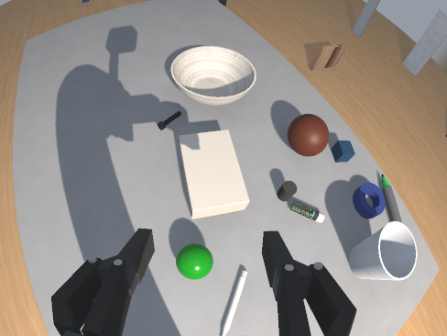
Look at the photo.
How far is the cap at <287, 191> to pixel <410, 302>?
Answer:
30.3 centimetres
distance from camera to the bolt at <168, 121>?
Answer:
36.2 centimetres
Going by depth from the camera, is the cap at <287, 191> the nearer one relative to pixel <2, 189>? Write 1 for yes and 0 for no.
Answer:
1
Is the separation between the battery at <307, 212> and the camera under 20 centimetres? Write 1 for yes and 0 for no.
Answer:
0
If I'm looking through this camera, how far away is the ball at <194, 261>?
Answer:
23.7 centimetres
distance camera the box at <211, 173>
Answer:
29.9 centimetres
